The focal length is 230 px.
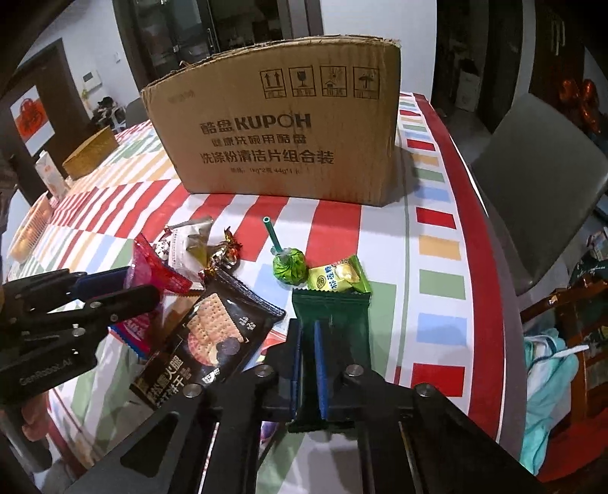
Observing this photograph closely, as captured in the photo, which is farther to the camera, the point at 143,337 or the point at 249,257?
the point at 249,257

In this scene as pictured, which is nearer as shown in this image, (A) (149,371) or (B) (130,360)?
(A) (149,371)

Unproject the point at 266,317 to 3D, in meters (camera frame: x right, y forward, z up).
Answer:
(-0.028, 0.153, -0.037)

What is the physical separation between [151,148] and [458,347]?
625 millimetres

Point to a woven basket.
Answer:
[89,152]

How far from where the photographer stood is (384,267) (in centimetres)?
17.4

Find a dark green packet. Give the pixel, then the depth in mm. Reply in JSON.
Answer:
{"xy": [338, 315], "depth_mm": 135}

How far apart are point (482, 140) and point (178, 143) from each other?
2.684 meters

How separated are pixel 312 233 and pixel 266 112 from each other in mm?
108

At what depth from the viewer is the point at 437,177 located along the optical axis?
0.754ft

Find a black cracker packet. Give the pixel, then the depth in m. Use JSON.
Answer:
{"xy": [213, 338], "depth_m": 0.140}

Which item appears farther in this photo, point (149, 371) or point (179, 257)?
point (179, 257)

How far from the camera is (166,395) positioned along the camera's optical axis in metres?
0.115

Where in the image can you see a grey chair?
[540,182]

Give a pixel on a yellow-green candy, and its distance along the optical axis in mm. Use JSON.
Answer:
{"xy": [338, 276], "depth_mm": 159}

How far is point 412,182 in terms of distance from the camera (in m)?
0.228

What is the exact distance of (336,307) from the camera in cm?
13.8

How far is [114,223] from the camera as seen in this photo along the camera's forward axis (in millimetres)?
260

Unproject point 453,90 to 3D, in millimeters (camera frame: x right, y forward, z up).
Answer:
(1988, 2065, 2328)

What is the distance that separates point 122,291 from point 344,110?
0.184 meters

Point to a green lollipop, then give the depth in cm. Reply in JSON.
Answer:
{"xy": [291, 266], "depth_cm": 16.0}

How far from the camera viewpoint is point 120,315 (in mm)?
99

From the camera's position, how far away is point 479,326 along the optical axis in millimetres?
136
